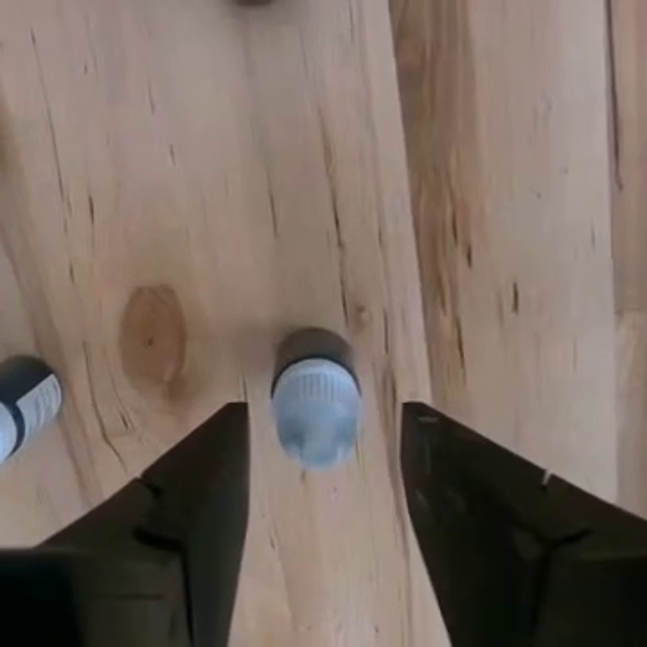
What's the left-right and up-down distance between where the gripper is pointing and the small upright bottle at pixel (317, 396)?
0.1 in left, 0.3 in up
